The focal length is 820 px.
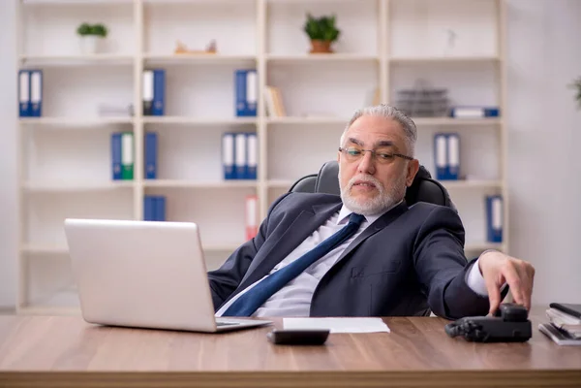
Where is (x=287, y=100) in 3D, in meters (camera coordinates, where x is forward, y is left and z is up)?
(5.48, 0.02, 0.62)

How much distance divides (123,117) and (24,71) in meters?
0.71

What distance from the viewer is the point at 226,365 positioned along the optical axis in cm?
127

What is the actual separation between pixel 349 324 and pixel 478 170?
4016 mm

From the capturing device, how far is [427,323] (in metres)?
1.71

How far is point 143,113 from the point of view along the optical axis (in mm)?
5250

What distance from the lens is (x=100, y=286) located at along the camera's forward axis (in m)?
1.66

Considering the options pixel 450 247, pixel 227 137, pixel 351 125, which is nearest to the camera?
pixel 450 247

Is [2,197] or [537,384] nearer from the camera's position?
[537,384]

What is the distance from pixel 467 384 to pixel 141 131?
13.9 ft

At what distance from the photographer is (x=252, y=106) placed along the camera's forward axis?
17.2ft

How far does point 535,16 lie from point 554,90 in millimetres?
509

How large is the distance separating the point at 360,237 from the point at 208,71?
352cm

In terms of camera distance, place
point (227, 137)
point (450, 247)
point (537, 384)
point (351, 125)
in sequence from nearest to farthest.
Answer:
1. point (537, 384)
2. point (450, 247)
3. point (351, 125)
4. point (227, 137)

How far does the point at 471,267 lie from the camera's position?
5.45ft

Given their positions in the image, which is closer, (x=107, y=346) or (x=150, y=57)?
(x=107, y=346)

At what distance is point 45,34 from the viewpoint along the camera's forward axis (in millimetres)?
5512

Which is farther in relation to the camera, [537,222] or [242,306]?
[537,222]

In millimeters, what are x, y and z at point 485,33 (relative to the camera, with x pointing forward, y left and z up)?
(5488, -1306, 1073)

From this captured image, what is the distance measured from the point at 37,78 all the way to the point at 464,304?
13.8 feet

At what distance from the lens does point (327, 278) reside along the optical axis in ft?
6.83

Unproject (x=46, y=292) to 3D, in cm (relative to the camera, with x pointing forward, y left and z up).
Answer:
(553, 164, -66)

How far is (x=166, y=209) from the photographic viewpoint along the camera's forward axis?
549cm
